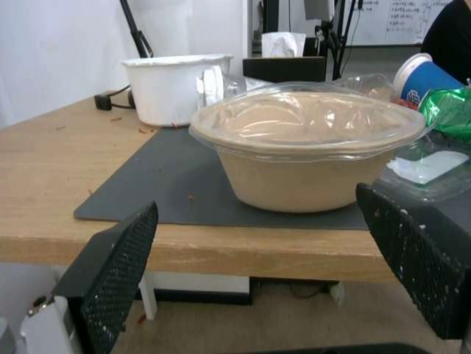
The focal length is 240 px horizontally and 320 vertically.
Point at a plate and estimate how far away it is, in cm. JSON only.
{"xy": [304, 148], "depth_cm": 16.4}
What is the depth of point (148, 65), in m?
0.400
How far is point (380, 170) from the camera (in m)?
0.202
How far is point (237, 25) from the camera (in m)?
0.706
